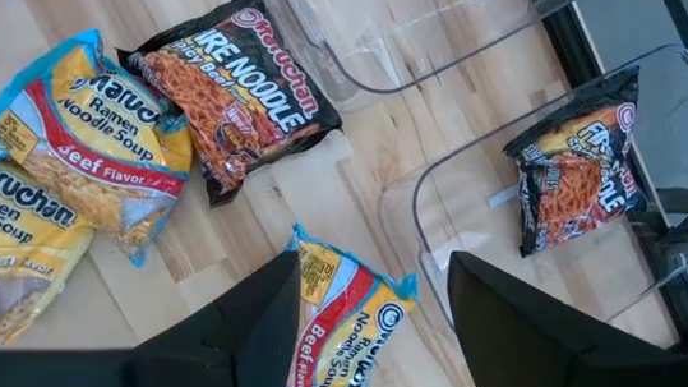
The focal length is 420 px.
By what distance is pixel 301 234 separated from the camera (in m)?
0.302

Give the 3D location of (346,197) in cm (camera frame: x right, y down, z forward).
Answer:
(0.2, 0.3, 36.0)

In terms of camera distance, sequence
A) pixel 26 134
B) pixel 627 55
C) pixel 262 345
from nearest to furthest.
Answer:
pixel 262 345
pixel 26 134
pixel 627 55

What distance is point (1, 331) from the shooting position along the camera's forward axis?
0.264m

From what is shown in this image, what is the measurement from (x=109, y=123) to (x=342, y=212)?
7.41 inches

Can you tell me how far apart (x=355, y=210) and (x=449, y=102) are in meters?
0.134

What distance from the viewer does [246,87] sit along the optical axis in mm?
295

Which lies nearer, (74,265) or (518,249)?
(74,265)

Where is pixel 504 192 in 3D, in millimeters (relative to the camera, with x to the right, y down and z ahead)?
(153, -1, 396)

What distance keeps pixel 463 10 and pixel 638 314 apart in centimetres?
35.7

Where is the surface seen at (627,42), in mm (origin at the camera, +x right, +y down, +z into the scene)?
(277, -147, 407)

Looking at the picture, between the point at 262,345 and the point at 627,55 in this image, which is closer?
the point at 262,345

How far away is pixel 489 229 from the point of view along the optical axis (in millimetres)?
391

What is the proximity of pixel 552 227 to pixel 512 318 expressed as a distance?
0.325 m

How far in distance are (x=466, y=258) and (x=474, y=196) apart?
0.992 feet

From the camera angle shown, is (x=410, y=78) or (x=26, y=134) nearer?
(x=26, y=134)

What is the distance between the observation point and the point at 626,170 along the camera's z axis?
36.0 centimetres

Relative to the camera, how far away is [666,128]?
1.246 feet

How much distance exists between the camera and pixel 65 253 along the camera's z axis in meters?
0.285

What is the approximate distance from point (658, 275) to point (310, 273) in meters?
0.376

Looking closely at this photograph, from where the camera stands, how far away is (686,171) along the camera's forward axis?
1.293ft

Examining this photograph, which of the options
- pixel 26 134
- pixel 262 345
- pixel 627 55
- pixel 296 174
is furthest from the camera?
pixel 627 55

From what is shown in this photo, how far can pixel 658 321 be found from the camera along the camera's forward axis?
1.429ft
